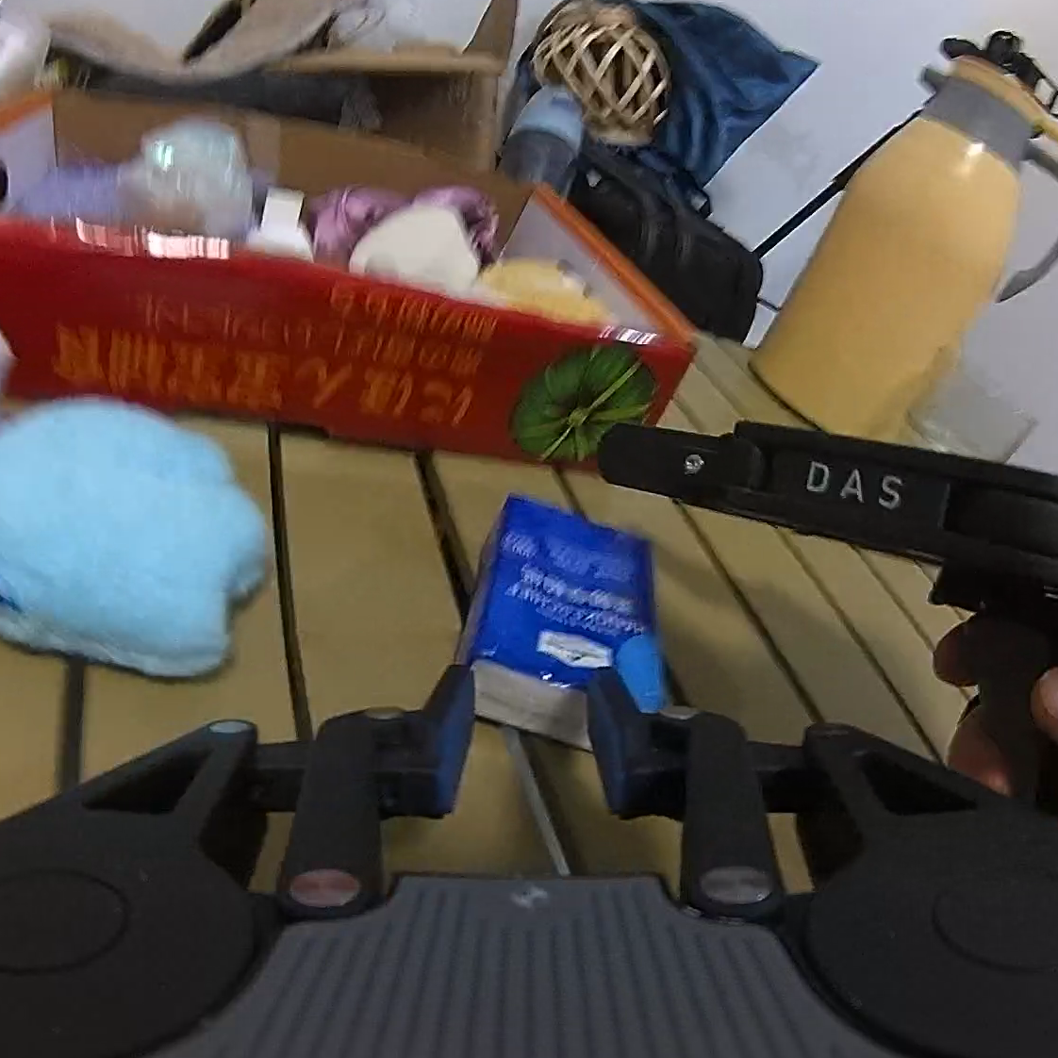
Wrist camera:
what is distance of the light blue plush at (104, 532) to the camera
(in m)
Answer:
It's about 0.139 meters away.
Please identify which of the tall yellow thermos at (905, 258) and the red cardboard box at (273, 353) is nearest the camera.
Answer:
Closer: the red cardboard box
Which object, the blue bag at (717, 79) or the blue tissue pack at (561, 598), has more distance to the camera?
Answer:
The blue bag is deeper.
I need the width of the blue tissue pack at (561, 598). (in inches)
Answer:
2.1 inches, roughly.
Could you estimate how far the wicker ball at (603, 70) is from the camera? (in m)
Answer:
It's about 0.752 meters away.
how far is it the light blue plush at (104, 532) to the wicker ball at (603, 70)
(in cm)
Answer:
I get 84.7 centimeters.
